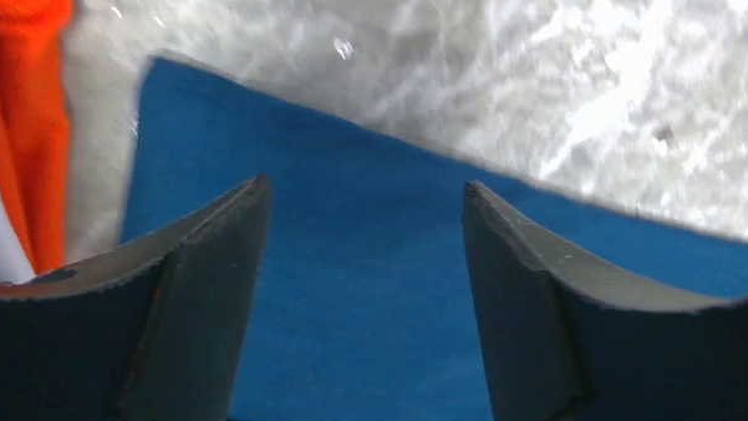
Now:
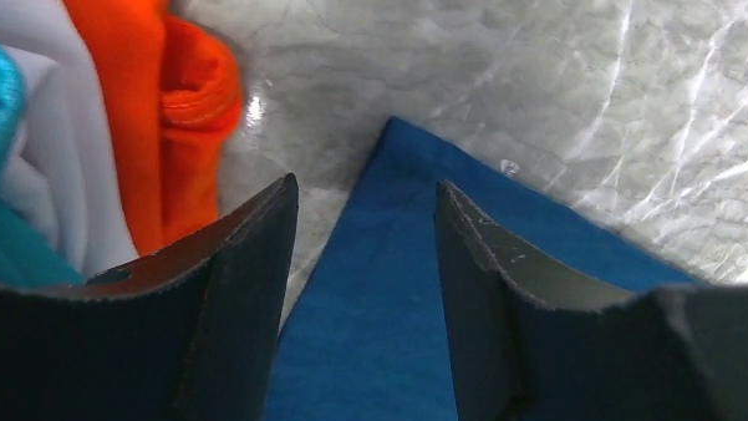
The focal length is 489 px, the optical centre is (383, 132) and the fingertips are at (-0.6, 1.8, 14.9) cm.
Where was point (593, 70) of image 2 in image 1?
out of view
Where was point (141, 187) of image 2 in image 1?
out of view
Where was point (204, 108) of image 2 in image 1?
out of view
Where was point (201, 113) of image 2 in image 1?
[23, 2]
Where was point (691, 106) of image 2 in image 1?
out of view
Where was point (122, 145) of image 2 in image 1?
out of view
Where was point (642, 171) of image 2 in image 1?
[463, 40]
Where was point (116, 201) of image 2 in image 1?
out of view
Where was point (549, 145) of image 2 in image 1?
[374, 20]
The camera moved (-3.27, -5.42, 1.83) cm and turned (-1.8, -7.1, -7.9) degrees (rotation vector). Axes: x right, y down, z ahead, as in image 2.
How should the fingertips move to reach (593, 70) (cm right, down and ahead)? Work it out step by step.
In image 1: out of view, so can't triangulate
Depth ≈ 16.6 cm
Right of the camera = (x − centre x) × depth ÷ focal length = (593 − 383) × 16.6 ÷ 489 = 7.1 cm
Down from the camera = (y − centre y) × depth ÷ focal length = (70 − 132) × 16.6 ÷ 489 = -2.1 cm
Offset = (right, down, depth) − fingertips = (7.1, -2.1, 16.6) − (-0.6, 1.8, 14.9) = (7.7, -3.9, 1.7) cm
Is that point where the fingertips would close? no
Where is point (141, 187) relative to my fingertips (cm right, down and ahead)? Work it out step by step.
In image 1: out of view, so can't triangulate
Depth ≈ 14.3 cm
Right of the camera = (x − centre x) × depth ÷ focal length = (141 − 383) × 14.3 ÷ 489 = -7.1 cm
Down from the camera = (y − centre y) × depth ÷ focal length = (187 − 132) × 14.3 ÷ 489 = 1.6 cm
Offset = (right, down, depth) − fingertips = (-7.1, 1.6, 14.3) − (-0.6, 1.8, 14.9) = (-6.5, -0.2, -0.6) cm
Is that point where the fingertips would close? no
